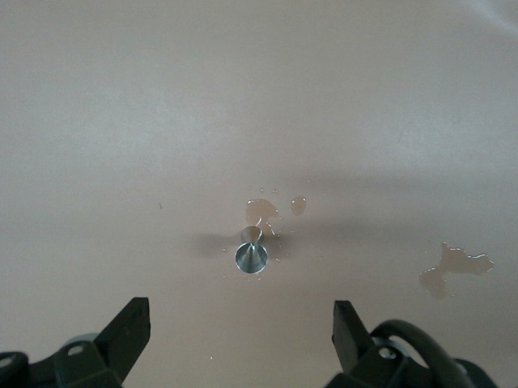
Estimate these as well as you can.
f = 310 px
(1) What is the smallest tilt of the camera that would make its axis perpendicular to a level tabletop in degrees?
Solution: About 7°.
